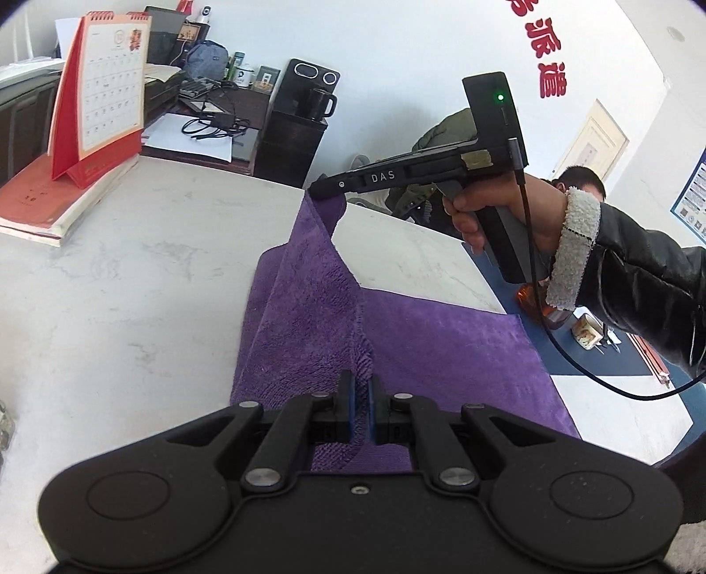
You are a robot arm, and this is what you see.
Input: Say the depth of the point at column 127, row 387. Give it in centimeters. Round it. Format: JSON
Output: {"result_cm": 22}
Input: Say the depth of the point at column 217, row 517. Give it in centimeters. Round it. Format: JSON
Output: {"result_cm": 5}
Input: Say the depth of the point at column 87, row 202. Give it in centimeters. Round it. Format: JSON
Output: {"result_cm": 30}
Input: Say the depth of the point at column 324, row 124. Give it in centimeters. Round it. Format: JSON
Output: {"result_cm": 153}
